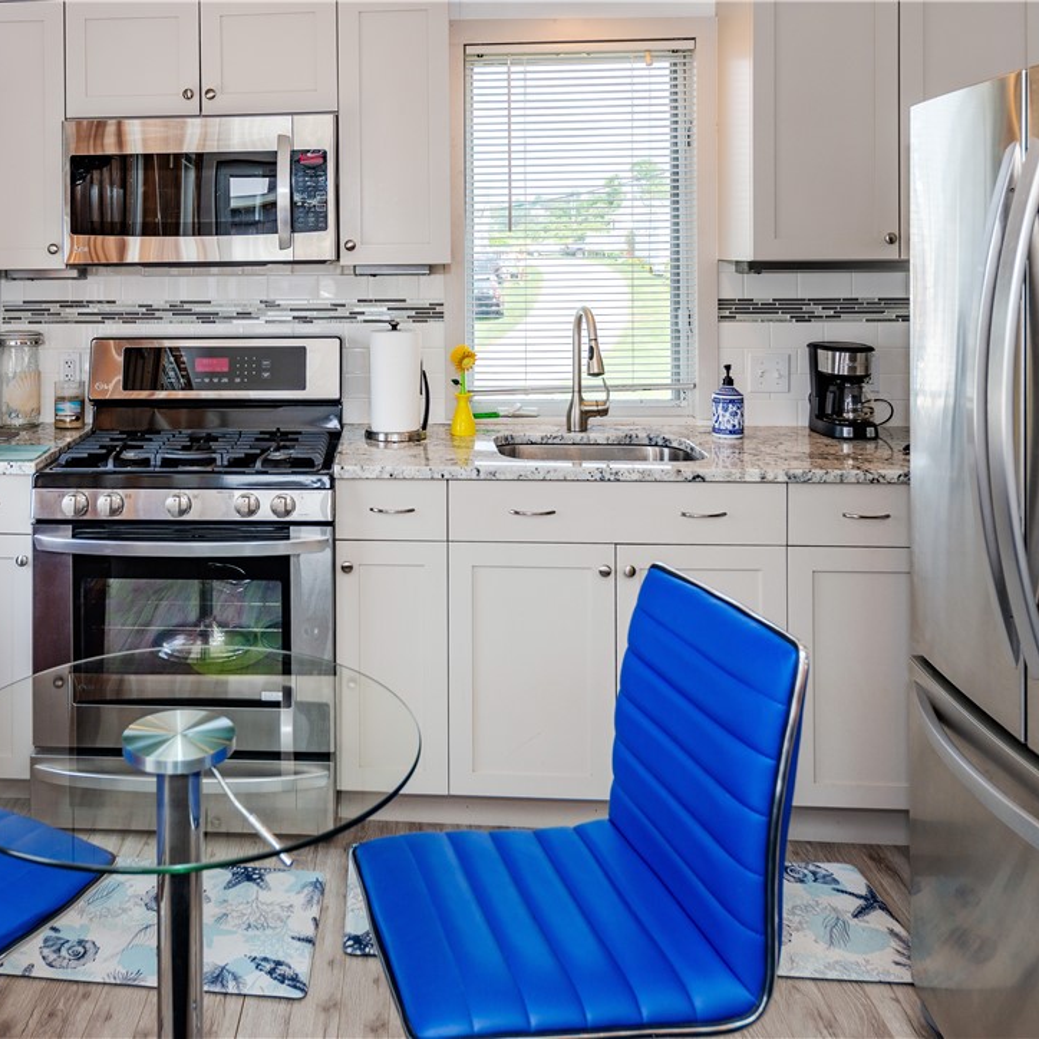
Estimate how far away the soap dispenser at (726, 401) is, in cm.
293.6
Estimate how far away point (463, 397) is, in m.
2.969
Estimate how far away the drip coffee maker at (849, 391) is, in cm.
294.3
